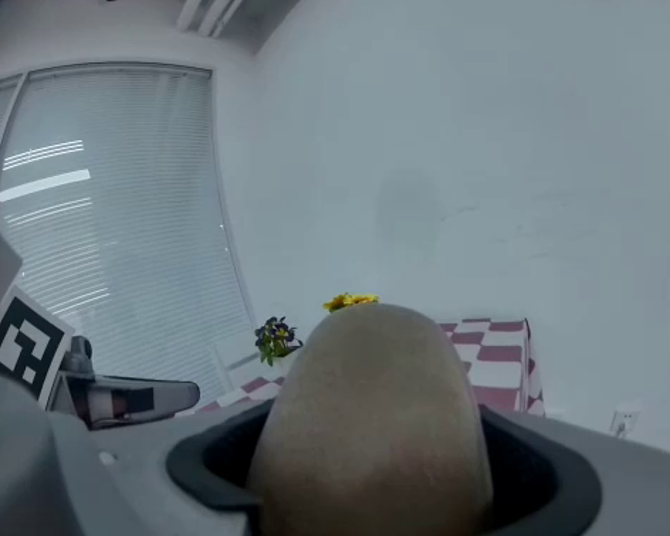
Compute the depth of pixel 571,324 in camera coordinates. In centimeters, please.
Pixel 571,324 sits 33.3cm from the camera.
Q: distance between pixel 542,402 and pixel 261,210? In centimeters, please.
The Euclidean distance from pixel 542,402 to pixel 261,210 measures 131.3cm.
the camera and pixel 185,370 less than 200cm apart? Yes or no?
Yes.
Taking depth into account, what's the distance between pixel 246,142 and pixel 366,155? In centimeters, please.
In the real scene, pixel 246,142 and pixel 366,155 are separated by 71.0cm, point to point.
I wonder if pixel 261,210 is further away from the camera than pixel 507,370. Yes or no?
Yes.
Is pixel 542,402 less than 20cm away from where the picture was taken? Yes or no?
No.
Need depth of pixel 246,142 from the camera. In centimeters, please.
Pixel 246,142 lies at roughly 104.2cm from the camera.
